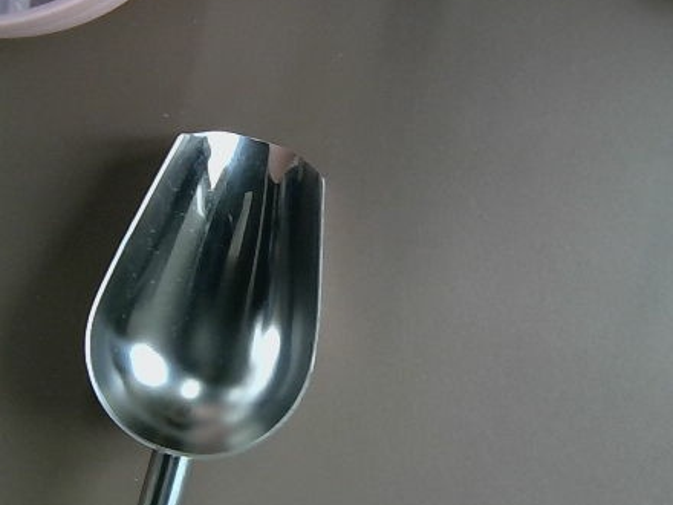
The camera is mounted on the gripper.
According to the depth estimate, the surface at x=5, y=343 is 330 mm from the camera.
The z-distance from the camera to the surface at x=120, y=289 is 305 mm.
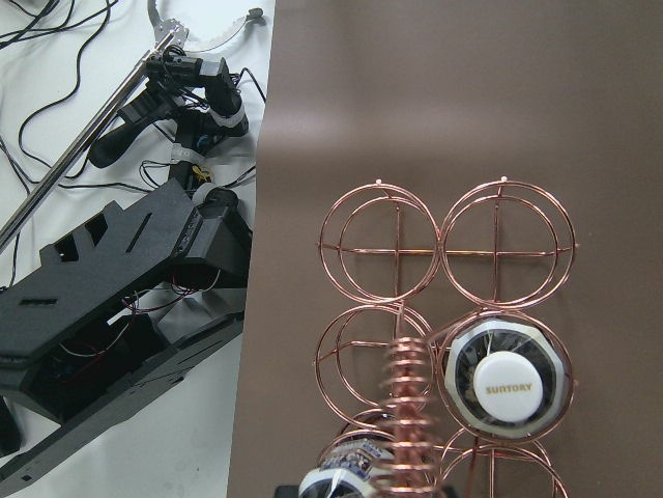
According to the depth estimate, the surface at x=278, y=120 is 494 mm from the camera.
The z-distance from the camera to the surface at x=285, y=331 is 477 mm.
